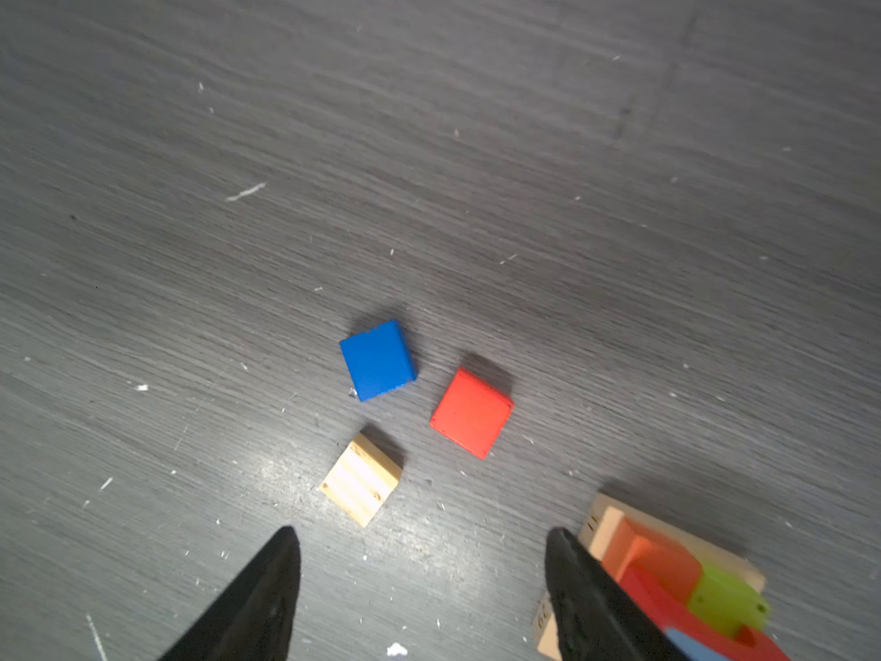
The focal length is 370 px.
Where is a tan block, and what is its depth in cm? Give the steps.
Position in the image: (362, 480)
Edge pixels: (340, 507), (383, 453)
Apparent span = sqrt((383 - 340)**2 + (507 - 453)**2) = 69 px
True span ~ 3.3 cm
Distance = focal length * true span / apparent span = 370 * 3.3 / 69 = 17.7 cm
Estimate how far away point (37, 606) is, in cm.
22.7
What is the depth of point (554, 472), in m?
0.184
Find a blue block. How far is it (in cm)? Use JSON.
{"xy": [378, 359], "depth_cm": 17.6}
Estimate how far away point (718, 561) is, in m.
0.164
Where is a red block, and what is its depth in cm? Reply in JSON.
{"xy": [472, 414], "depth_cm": 17.1}
